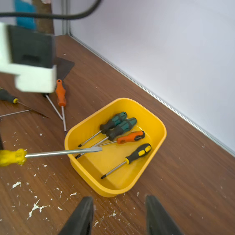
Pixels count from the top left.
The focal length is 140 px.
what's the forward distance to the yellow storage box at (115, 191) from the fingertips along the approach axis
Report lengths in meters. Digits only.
0.109
